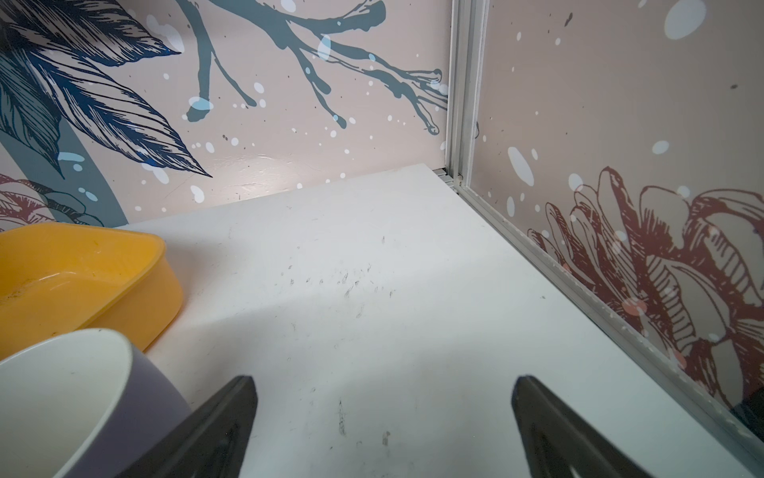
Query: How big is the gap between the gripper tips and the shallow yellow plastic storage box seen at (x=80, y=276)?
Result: I estimate 441 mm.
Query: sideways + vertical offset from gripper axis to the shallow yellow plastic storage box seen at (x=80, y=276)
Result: Shift 375 mm left and 101 mm down.
